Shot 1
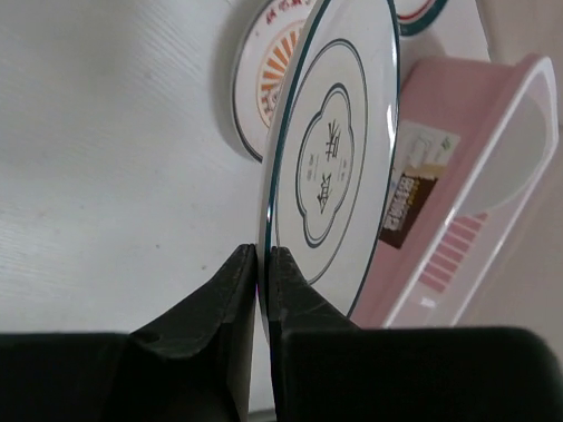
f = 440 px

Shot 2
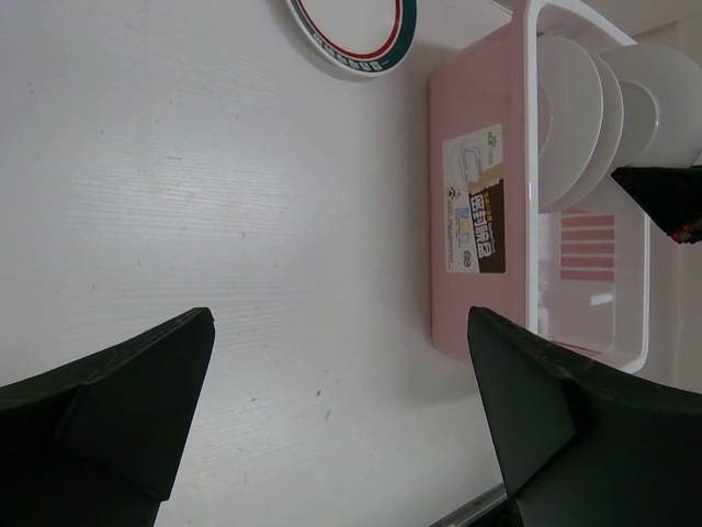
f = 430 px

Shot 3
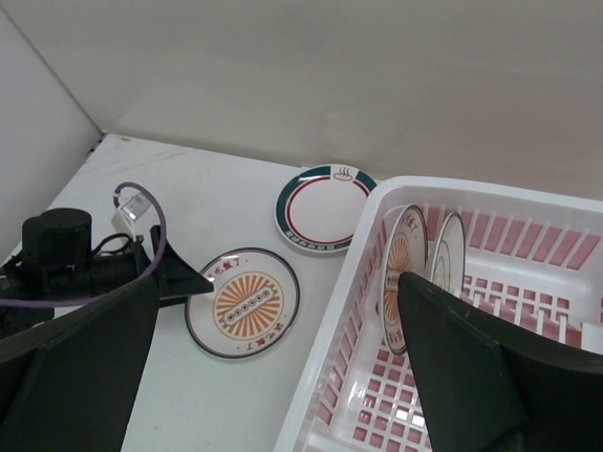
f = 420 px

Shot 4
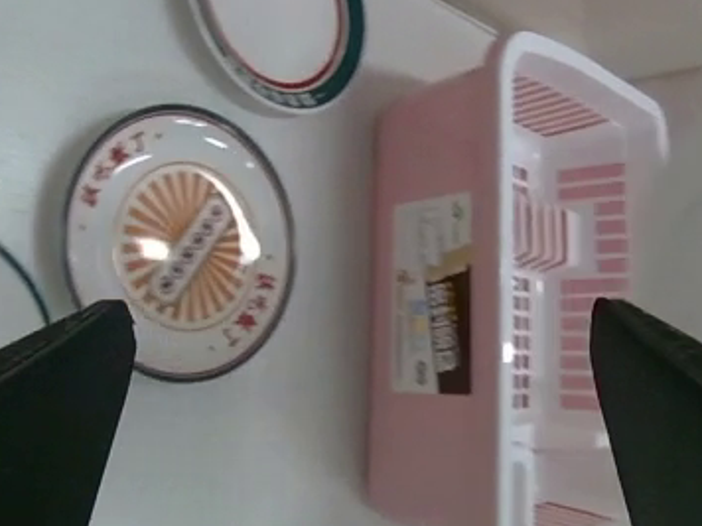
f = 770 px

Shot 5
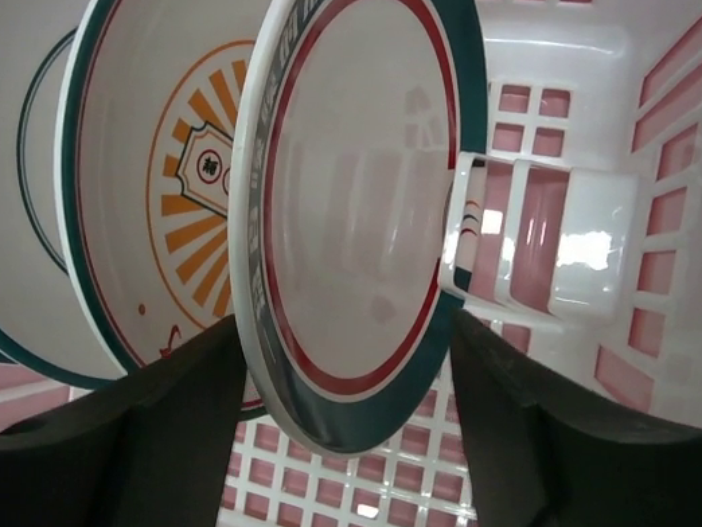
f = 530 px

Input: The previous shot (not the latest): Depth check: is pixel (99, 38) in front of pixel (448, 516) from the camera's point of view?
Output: Yes.
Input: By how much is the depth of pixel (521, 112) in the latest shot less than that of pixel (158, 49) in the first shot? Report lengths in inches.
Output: 1.9
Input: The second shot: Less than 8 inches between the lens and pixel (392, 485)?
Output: No.
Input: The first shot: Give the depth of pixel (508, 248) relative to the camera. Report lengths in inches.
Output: 34.3
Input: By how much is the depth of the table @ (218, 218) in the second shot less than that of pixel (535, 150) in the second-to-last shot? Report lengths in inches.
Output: 18.4
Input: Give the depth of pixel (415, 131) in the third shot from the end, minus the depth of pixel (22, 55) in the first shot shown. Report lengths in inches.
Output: 14.2
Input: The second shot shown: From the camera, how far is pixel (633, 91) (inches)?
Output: 16.7
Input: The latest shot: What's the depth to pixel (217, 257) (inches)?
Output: 7.4
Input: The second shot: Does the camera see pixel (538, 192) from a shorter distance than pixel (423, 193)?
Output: Yes.
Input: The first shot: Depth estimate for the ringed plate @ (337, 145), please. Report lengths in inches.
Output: 8.0
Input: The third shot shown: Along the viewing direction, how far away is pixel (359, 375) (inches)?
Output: 20.7
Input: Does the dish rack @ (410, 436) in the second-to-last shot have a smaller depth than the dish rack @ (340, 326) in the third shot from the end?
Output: No.
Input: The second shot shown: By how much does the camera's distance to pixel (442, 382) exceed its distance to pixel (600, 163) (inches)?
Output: 4.8
